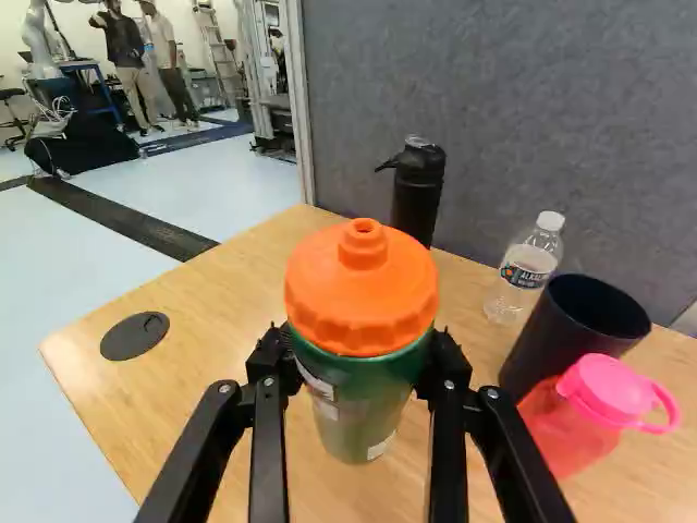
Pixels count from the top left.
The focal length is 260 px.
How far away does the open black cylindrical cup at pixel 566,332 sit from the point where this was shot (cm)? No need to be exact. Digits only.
24
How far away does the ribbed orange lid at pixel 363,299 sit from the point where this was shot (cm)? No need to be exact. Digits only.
9
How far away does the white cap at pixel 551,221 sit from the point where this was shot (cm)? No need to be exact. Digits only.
32
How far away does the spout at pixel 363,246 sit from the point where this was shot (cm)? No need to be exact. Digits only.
10
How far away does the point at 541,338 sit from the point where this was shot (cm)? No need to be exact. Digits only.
26
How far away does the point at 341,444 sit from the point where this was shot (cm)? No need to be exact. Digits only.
18
